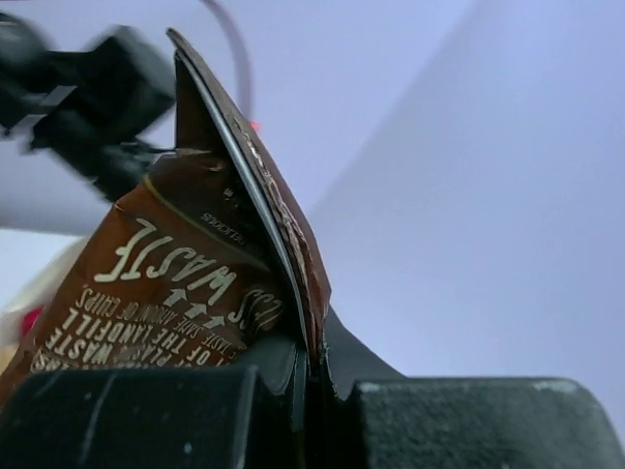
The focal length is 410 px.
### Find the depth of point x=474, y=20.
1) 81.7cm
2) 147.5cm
1

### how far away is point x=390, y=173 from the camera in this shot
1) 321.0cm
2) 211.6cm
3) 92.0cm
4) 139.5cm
3

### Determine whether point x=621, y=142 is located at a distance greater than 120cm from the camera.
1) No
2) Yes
1

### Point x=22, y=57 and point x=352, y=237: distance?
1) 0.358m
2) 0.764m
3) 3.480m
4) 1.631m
2

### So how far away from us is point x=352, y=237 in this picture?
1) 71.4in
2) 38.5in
2

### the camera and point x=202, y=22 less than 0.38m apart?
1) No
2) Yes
1

